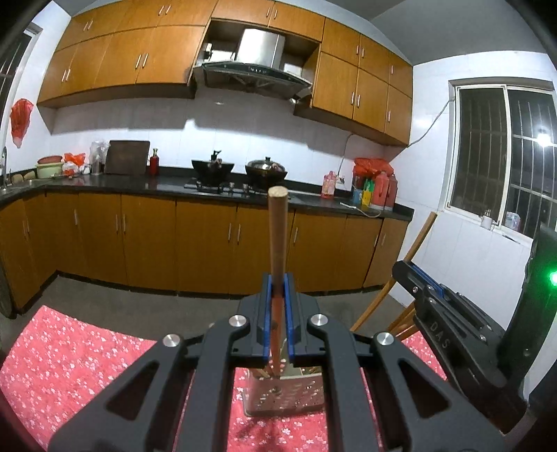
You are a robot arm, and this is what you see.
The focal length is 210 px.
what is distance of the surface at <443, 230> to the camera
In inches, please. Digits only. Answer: 53.4
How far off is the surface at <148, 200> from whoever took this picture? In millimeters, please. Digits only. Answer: 1091
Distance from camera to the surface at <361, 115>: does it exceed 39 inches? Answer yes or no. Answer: Yes
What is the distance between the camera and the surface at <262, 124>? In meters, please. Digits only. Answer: 1.667
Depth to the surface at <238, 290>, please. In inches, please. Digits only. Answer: 57.3
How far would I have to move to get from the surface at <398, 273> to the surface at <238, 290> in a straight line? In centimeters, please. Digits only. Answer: 140.6
